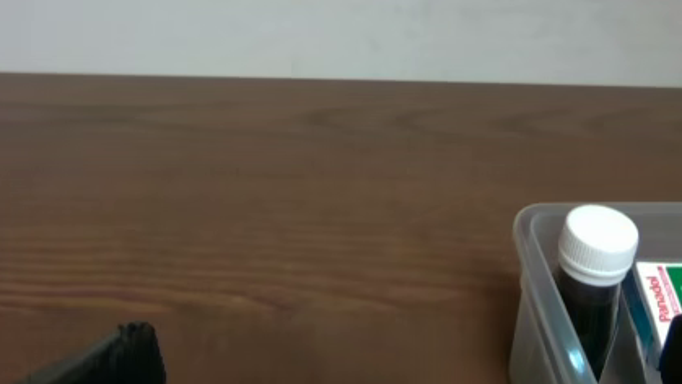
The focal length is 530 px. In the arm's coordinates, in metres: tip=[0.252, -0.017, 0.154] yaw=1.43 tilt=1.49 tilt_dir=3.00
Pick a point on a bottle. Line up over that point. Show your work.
Bottle: at (599, 231)
Going straight down, the gripper lands: below the picture
Offset right in the picture ≈ 0.084 m
Offset up in the picture ≈ 0.104 m
Picture right, in the arm's axes = (cos(yaw), sin(yaw)) = (cos(1.43), sin(1.43)) = (0.140, 0.990)
Picture up, in the arm's axes = (-sin(yaw), cos(yaw)) = (-0.990, 0.140)
Move = offset right × picture right + offset up × picture up = 0.084 × (0.140, 0.990) + 0.104 × (-0.990, 0.140) = (-0.091, 0.098) m
New position = tip + move = (0.252, -0.017) + (-0.091, 0.098) = (0.161, 0.081) m
Length of the move = √((-0.091)² + 0.098²) = 0.134 m
Lined up before the move (within 0.02 m)? 0.134 ≥ 0.02, so no
